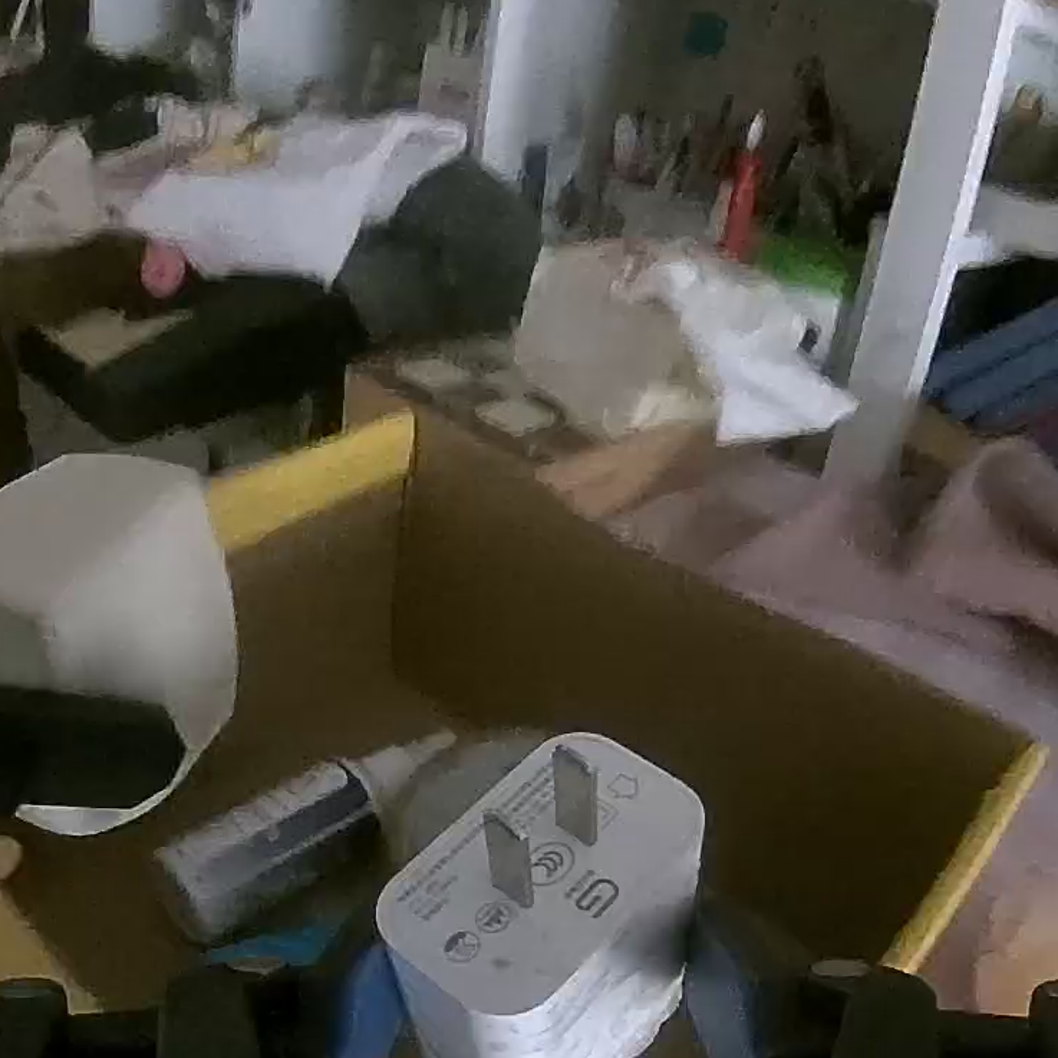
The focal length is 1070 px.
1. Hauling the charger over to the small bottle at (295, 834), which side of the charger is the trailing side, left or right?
Right.
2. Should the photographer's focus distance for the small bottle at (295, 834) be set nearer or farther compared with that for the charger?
Farther.
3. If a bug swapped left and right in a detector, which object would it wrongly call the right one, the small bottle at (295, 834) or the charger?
The small bottle.
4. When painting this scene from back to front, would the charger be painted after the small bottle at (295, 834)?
Yes.
